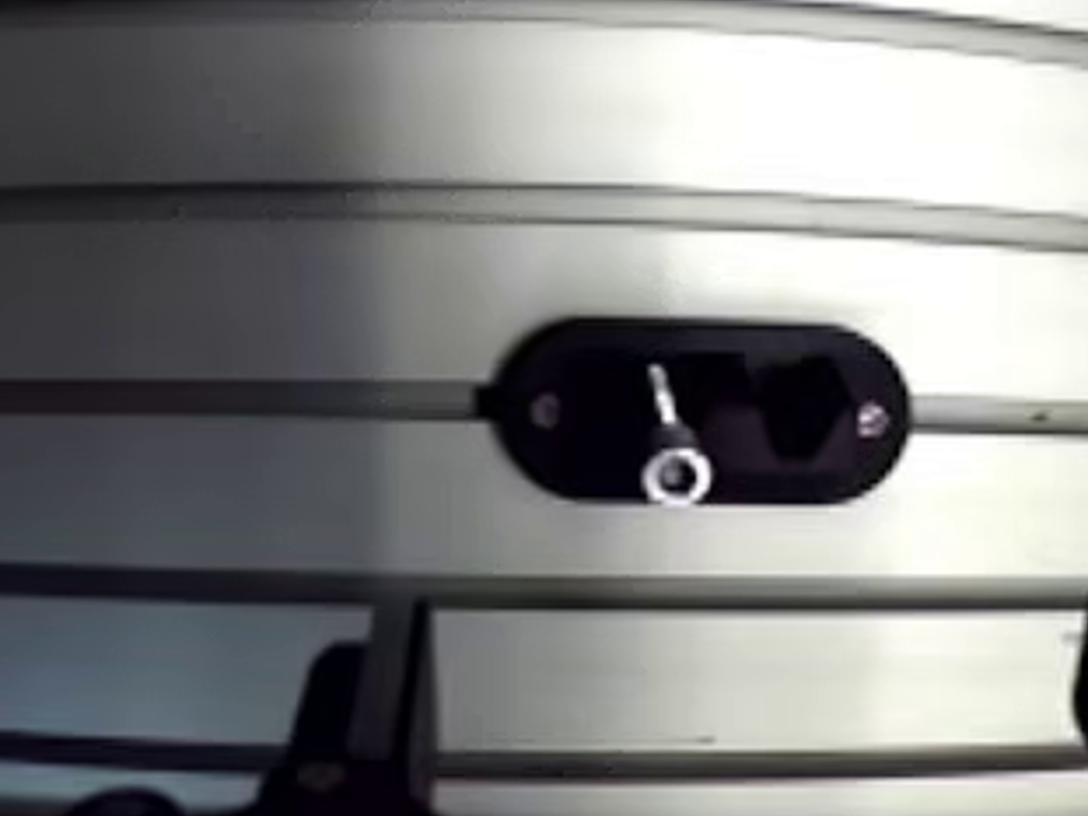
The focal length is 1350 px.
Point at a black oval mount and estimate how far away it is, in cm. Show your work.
Position in the image: (785, 400)
Endpoints: (484, 411), (911, 411)
Size in the image = 911 - 484 = 427 px
Actual size ≈ 10.8 cm
Distance from the camera = focal length * actual size / size in the image = 1350 * 10.8 / 427 = 34.1 cm
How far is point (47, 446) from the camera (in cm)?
33.5
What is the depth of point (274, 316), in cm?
33.0
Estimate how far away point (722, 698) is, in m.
0.357
